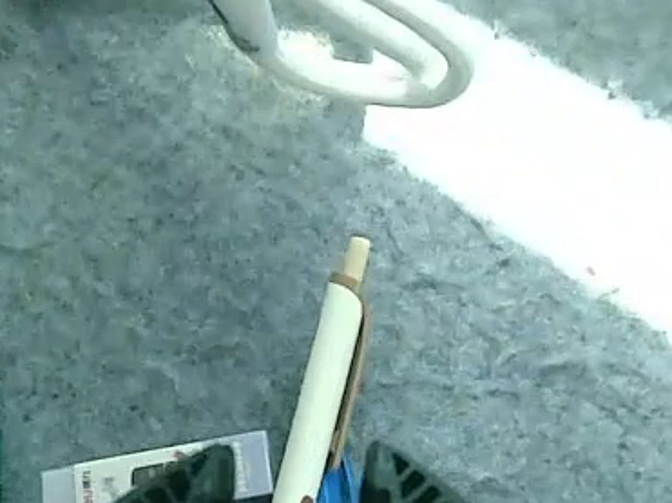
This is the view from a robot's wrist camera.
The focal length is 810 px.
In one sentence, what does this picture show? A pen lies on a mottled grey-blue surface near the gripper, with a flat printed item beside it and a looped white object at the top.
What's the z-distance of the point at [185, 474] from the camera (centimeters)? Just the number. 11.7
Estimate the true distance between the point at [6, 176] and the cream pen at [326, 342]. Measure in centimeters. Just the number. 12.3
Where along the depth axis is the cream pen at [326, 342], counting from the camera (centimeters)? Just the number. 20.2
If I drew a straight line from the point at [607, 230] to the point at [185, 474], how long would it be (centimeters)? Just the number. 15.8
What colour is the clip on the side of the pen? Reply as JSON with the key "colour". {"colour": "brown"}
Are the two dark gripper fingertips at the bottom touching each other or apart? They are apart.
